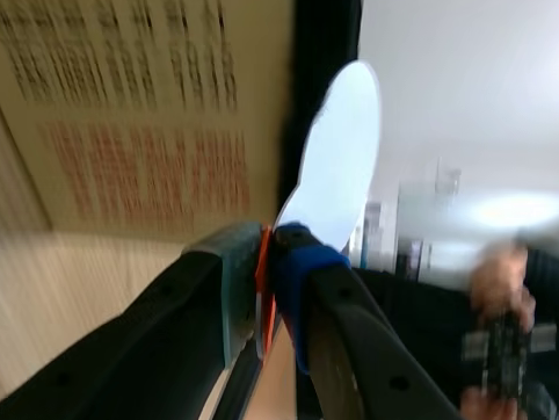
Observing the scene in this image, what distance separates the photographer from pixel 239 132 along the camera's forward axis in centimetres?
13.5

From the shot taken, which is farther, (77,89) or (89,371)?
(77,89)

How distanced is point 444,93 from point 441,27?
1.333ft

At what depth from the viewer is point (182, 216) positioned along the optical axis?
0.159m

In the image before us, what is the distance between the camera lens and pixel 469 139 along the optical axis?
2126 mm

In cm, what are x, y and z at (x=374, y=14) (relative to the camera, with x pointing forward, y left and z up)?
(141.9, -29.6, 61.1)

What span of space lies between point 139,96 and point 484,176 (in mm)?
2376

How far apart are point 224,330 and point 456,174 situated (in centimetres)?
238.9

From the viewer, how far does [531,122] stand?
1849 millimetres

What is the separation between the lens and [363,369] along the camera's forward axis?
66 millimetres

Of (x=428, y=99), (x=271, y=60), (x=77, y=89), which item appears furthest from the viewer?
(x=428, y=99)

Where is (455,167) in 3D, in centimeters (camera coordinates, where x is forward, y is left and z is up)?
(228.8, -90.5, 21.9)

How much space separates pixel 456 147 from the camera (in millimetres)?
2248

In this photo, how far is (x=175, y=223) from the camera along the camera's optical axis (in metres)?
0.162

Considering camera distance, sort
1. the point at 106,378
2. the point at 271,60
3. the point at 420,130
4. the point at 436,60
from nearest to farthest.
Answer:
1. the point at 106,378
2. the point at 271,60
3. the point at 436,60
4. the point at 420,130

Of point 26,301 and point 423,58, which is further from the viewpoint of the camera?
point 423,58

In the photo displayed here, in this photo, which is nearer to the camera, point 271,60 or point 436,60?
point 271,60

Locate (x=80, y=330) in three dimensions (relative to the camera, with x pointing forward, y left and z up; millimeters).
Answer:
(202, 87, -53)

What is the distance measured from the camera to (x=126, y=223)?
168 millimetres

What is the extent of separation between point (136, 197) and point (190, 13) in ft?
0.220

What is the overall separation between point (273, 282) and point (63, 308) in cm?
11.8

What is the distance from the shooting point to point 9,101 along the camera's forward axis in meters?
0.151

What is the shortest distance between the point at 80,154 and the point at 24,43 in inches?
1.42
